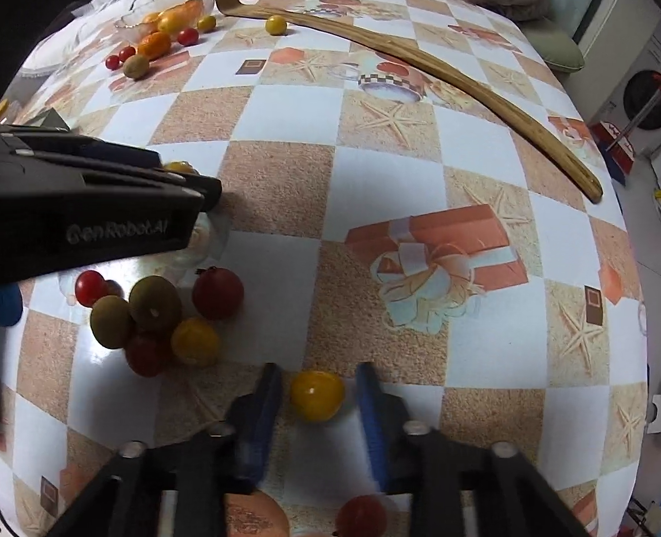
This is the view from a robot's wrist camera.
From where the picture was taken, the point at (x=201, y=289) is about 117mm away.
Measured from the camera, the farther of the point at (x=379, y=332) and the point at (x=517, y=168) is the point at (x=517, y=168).
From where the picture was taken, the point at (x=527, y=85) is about 222mm away.
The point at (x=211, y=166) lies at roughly 162mm from the camera.
